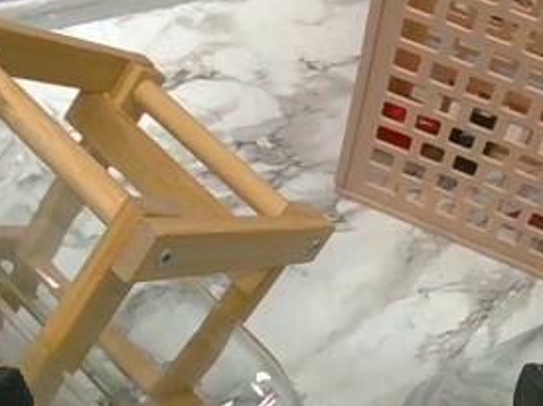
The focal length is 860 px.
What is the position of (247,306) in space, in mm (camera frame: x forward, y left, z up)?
(369, 10, -45)

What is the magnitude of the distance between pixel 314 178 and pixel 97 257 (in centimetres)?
32.1

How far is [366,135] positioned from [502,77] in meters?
0.101

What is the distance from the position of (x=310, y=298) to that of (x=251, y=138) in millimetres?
129

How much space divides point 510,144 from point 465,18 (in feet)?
0.261

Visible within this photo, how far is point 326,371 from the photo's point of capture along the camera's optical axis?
49.2cm

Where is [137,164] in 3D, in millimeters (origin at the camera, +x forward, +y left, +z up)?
(381, 58, 16)

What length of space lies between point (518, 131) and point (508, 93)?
29mm

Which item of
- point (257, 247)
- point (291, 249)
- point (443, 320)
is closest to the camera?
point (257, 247)

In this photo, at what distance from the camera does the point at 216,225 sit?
0.284m

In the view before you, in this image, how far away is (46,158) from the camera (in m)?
0.283

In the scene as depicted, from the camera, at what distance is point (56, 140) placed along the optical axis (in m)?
0.283

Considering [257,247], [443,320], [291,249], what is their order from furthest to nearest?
[443,320] > [291,249] > [257,247]

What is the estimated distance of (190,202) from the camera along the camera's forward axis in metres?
0.366

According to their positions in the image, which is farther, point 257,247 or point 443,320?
point 443,320

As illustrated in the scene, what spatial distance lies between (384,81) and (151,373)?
231 mm

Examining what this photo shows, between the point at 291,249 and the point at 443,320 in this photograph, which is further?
the point at 443,320

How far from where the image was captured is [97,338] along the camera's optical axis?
283mm

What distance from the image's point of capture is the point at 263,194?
0.364m

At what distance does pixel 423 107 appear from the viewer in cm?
47.8

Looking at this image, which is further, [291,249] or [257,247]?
[291,249]

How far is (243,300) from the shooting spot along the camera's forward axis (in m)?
0.362

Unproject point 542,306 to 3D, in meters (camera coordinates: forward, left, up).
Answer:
(0.525, -0.170, -0.065)
